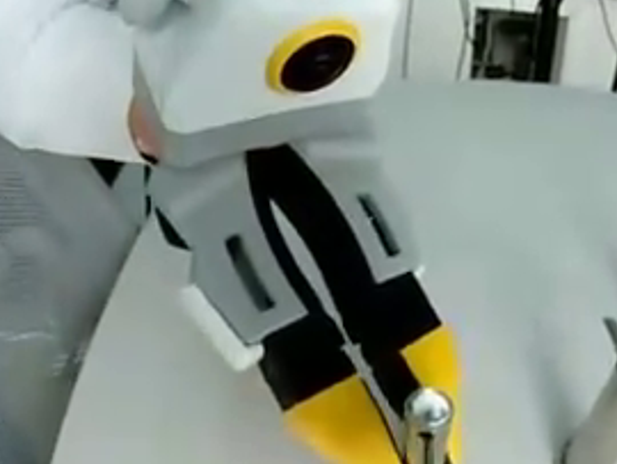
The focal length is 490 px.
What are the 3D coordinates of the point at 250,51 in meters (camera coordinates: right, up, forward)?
(-0.016, 0.046, 0.117)

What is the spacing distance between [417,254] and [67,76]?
0.515ft

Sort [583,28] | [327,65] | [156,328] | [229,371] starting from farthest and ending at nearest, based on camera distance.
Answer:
1. [583,28]
2. [156,328]
3. [229,371]
4. [327,65]

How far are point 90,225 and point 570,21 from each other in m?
2.070

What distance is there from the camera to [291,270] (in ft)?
0.487

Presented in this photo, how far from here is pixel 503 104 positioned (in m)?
0.463

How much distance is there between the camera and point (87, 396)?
0.216m

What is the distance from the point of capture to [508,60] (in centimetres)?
245.4

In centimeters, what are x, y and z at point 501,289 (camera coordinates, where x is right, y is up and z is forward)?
(10.2, -2.9, 24.3)

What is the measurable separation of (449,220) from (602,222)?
0.354 feet

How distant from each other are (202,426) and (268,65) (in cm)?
15.0

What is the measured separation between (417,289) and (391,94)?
0.372m

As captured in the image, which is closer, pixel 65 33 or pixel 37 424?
pixel 65 33

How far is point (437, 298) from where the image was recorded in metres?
0.243

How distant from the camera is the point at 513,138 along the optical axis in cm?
39.5

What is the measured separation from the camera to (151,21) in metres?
0.126

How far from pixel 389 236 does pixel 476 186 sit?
190 mm

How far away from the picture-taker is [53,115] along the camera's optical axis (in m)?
0.183

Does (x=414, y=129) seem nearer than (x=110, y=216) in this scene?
No

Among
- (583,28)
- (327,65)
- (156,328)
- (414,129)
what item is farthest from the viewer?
(583,28)

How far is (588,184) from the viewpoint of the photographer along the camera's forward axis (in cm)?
32.7

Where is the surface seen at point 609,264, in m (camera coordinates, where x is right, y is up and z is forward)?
(0.178, -0.014, 0.252)

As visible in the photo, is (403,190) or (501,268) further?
(403,190)
